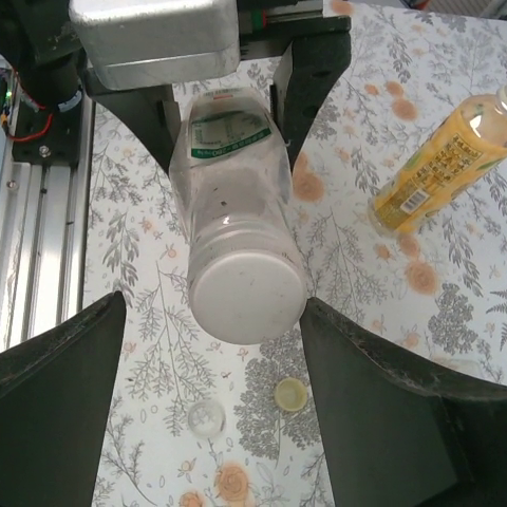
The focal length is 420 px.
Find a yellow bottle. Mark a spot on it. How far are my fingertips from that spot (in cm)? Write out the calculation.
Where the fingertips would meet: pixel (211, 305), depth ≈ 14.9 cm
Yellow bottle: pixel (452, 158), depth ≈ 37.3 cm
Forward = object depth − fingertip depth = 37.3 − 14.9 = 22.4 cm
Right of the fingertips ≈ 21.6 cm
Down from the fingertips ≈ -10.3 cm
Distance = √(forward² + right² + down²) = √(22.4² + 21.6² + (-10.3)²) = 32.8 cm
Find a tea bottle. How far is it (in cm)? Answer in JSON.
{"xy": [230, 211], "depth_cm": 14.9}
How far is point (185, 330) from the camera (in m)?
0.412
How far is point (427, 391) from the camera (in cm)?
6.8
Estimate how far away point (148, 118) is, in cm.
19.4
